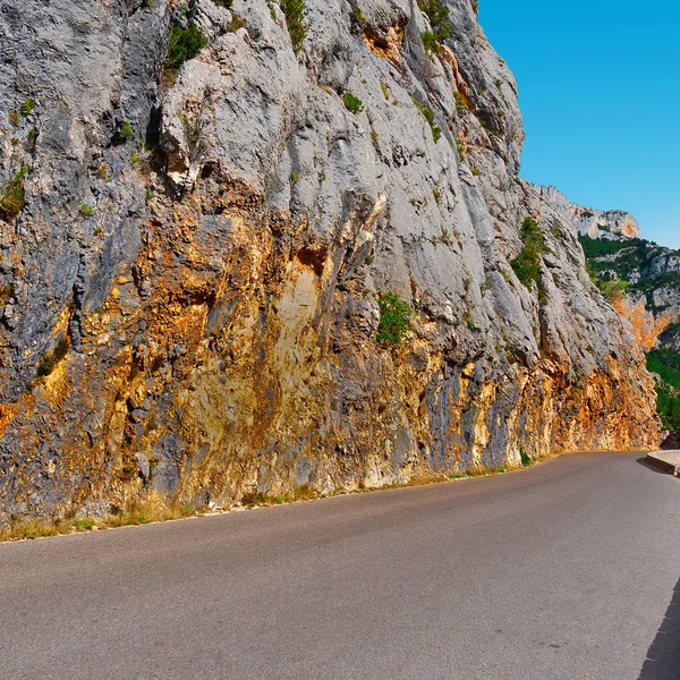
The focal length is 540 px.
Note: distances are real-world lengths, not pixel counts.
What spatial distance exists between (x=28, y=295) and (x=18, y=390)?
55.5 inches

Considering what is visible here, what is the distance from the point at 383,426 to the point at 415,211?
8.22 meters

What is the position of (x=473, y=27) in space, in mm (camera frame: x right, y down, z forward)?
(8285, -19425, 33312)

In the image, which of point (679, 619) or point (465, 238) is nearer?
point (679, 619)

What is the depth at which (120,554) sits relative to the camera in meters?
6.36

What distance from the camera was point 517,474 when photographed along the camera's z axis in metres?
20.2

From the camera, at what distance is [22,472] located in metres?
7.61

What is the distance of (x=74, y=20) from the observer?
359 inches

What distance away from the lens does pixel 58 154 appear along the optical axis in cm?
847

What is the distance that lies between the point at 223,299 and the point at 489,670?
8.30 m

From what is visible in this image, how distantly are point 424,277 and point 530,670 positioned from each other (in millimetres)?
14942

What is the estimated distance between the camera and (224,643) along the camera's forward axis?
13.5 ft

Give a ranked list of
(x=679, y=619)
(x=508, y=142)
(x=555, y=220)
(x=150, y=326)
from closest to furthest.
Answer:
(x=679, y=619) → (x=150, y=326) → (x=508, y=142) → (x=555, y=220)

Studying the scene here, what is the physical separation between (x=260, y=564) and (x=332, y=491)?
6.65 metres

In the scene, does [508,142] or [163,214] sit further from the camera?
[508,142]

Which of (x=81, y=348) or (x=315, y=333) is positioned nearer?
(x=81, y=348)

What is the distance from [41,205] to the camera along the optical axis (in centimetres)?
823

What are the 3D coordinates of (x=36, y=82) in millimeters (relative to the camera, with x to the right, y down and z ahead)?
(-4808, -4089, 8492)

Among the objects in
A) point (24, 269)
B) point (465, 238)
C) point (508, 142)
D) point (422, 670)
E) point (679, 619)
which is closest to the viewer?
point (422, 670)

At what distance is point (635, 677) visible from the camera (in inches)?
159

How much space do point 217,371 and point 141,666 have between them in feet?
24.3

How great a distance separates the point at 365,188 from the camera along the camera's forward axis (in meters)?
14.7

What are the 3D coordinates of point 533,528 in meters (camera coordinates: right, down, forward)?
(3.32, 3.24, 9.20)
